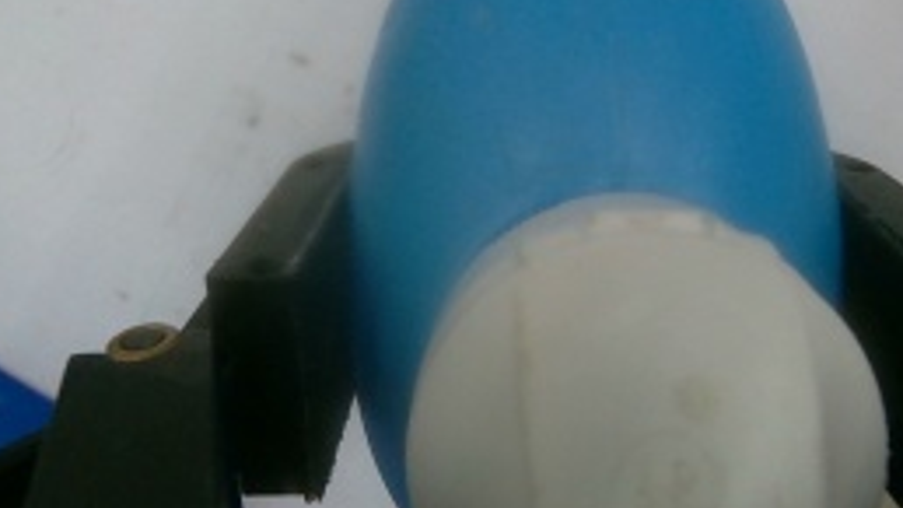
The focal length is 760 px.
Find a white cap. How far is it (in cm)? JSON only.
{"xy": [645, 439], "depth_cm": 5.4}
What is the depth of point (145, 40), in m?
0.30
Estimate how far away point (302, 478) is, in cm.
7.9
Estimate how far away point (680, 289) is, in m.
0.06
